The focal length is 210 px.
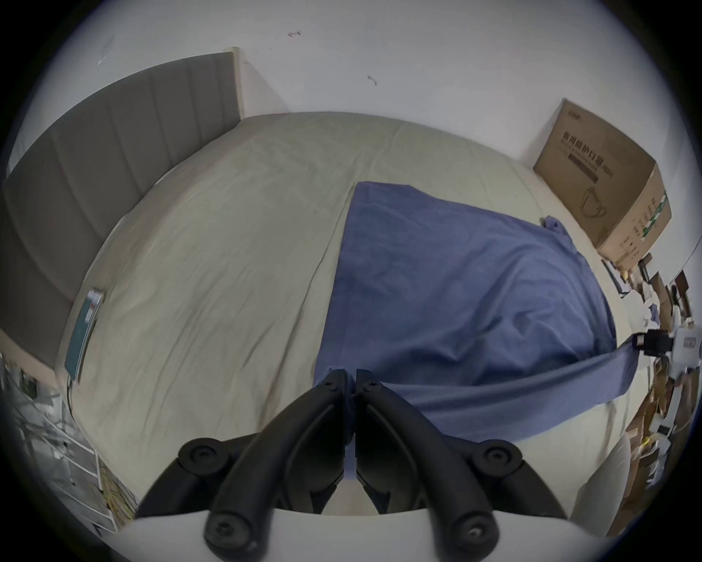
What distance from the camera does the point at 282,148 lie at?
42.4 cm

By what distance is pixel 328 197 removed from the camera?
308 mm

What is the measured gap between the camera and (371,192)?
0.320 metres

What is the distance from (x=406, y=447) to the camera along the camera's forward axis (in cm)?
4.9

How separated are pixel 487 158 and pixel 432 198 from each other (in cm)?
50.9

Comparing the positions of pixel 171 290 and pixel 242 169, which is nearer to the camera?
pixel 171 290

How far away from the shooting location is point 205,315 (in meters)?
0.187

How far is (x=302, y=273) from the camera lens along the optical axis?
22.7 cm

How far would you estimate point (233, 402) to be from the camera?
0.145m

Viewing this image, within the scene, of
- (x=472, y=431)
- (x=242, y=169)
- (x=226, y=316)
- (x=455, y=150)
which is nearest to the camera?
(x=472, y=431)

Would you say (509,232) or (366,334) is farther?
(509,232)

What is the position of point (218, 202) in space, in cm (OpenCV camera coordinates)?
(-22.8, -13.6, 29.3)

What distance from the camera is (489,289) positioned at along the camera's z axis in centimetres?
23.5

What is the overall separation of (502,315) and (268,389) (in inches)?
10.73

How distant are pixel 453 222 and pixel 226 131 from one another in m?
0.856

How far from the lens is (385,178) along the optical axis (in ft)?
1.166

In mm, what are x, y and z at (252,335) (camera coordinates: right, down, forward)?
(-96, 52, 183)

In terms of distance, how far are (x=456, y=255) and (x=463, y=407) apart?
0.196m

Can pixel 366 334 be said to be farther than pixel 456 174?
No

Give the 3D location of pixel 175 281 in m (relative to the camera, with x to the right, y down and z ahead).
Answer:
(-0.227, -0.001, 0.206)

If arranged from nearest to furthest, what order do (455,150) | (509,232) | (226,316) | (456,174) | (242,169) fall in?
(226,316), (509,232), (242,169), (456,174), (455,150)

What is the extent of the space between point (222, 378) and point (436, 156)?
2.064ft

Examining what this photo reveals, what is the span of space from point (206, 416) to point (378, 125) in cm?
83.4
